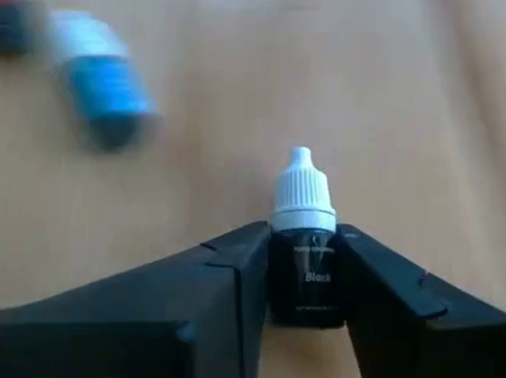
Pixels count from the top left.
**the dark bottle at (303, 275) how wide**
Around 1.5 cm, I'd say.

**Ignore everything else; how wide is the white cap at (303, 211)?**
It measures about 1.3 cm.

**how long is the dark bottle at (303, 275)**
Around 4.6 cm long.

